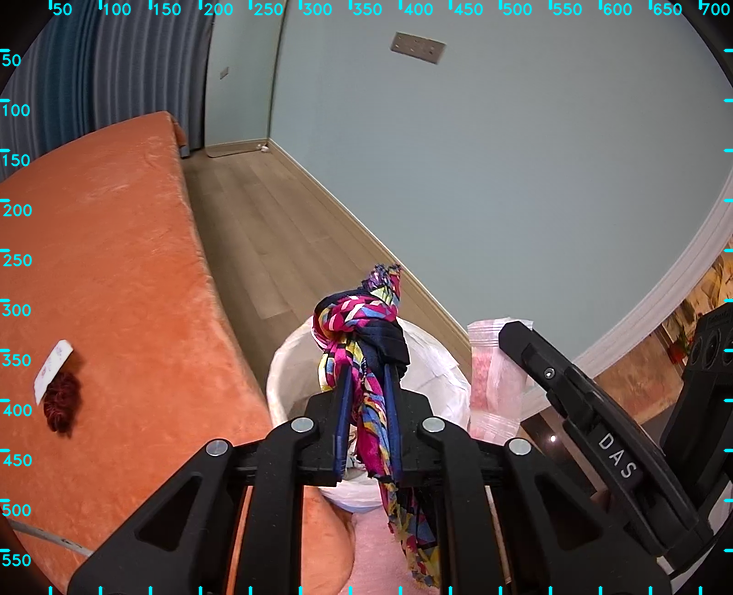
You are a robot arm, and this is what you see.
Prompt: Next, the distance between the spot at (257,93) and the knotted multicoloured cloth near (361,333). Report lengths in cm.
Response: 213.9

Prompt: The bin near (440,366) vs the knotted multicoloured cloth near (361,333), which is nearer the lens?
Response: knotted multicoloured cloth

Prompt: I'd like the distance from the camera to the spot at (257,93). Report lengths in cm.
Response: 148.6

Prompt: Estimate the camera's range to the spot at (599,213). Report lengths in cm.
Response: 54.0

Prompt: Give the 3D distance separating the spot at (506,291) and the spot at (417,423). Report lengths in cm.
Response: 90.7

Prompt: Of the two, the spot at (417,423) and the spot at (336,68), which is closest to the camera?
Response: spot at (417,423)

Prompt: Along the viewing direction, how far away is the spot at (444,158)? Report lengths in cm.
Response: 86.1

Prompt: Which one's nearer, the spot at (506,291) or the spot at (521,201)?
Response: spot at (521,201)

